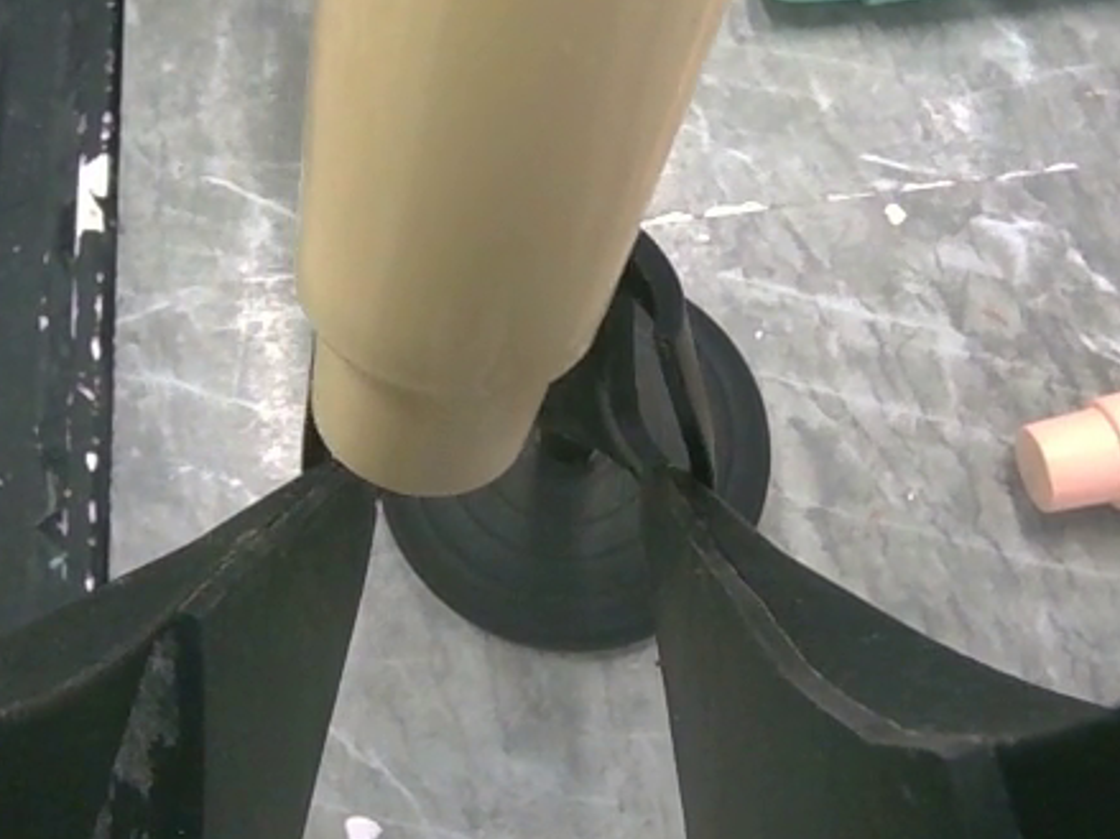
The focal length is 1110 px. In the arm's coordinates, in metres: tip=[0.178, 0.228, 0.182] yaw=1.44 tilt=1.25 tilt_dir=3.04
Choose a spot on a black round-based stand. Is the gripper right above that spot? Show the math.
Black round-based stand: pixel (524, 552)
Going straight down, the gripper lands at: (490, 493)
Gap right in the image ≈ -0.009 m (measured in the arm's xy plane; from this camera angle, the point appears right of the landing spot)
Gap up in the image ≈ 0.025 m (measured in the arm's xy plane; from this camera angle, the point appears below the landing spot)
Image right, in the arm's axes = (cos(yaw), sin(yaw)) = (cos(1.44), sin(1.44)) = (0.130, 0.991)
Image up, in the arm's axes = (-sin(yaw), cos(yaw)) = (-0.991, 0.130)
Move = gap right × image right + gap up × image up = -0.009 × (0.130, 0.991) + 0.025 × (-0.991, 0.130) = (-0.026, -0.006) m
Goal = tip + move = (0.178, 0.228) + (-0.026, -0.006) = (0.152, 0.222) m
Length of the move = √((-0.026)² + (-0.006)²) = 0.027 m
Lined up (within 0.02 m)? 0.027 ≥ 0.02, so no
